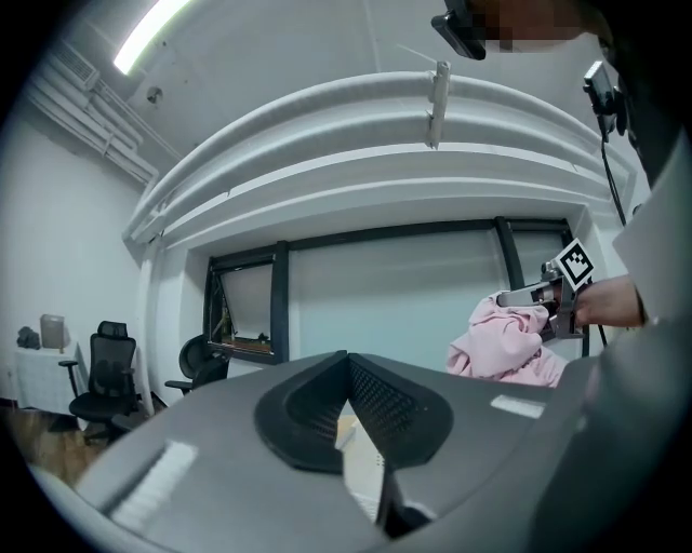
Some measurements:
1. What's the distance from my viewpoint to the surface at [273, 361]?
Its depth is about 1.085 meters.
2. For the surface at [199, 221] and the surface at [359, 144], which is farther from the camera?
The surface at [199, 221] is further away.
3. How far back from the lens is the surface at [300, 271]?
It's roughly 1.293 meters from the lens.
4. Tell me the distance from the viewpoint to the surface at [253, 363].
Approximately 1.204 meters.
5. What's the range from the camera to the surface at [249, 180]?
About 0.836 meters.
